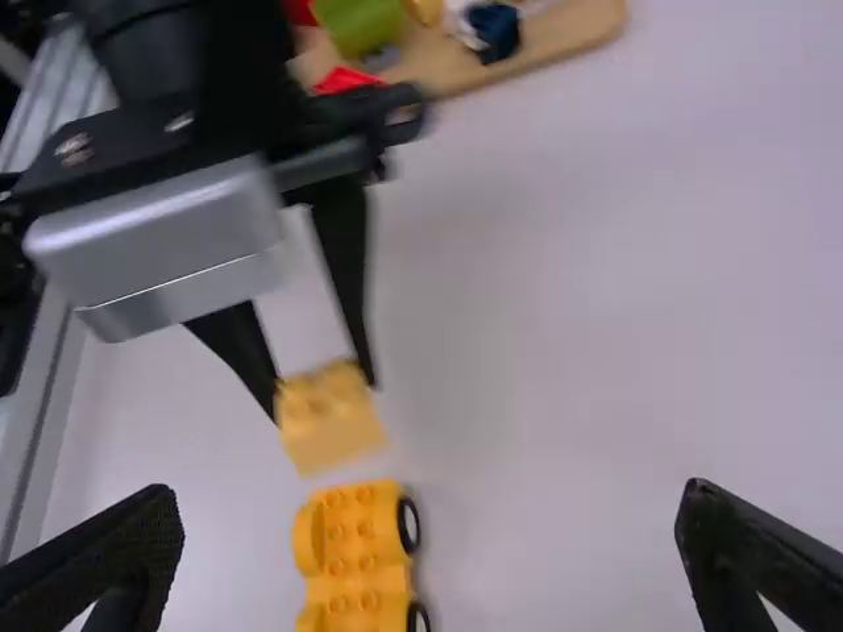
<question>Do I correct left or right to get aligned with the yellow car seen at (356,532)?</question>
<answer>left</answer>
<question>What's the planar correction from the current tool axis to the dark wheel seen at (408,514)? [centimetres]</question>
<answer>left 0.9 cm, down 13.9 cm</answer>
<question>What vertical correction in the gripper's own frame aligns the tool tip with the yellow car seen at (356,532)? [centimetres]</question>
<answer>down 13.1 cm</answer>
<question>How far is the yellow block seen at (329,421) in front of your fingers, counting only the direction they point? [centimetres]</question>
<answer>7.1 cm</answer>
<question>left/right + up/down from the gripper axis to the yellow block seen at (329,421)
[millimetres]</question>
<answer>left 32 mm, down 33 mm</answer>
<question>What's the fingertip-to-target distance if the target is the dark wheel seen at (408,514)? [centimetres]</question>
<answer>19.2 cm</answer>
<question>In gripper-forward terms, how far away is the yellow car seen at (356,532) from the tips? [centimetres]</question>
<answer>11.2 cm</answer>
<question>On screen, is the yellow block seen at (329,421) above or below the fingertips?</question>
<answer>above</answer>
